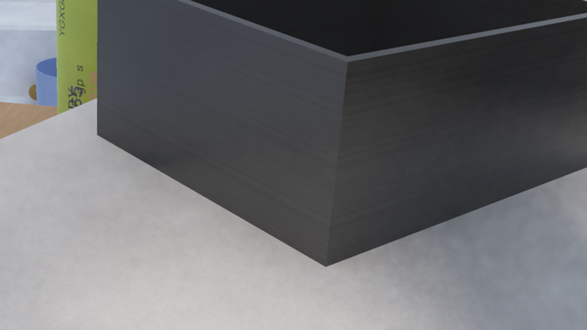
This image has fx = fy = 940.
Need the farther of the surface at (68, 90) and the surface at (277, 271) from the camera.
That's the surface at (68, 90).
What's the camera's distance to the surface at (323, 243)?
I'd estimate 276 mm.
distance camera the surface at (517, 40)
Its depth is about 306 mm.
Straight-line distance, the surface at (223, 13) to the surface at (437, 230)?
The distance is about 98 mm.
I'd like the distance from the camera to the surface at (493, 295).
Close to 270 mm.
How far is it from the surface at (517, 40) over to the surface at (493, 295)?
88 mm or so.
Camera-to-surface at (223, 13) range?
The surface at (223, 13) sits about 293 mm away.
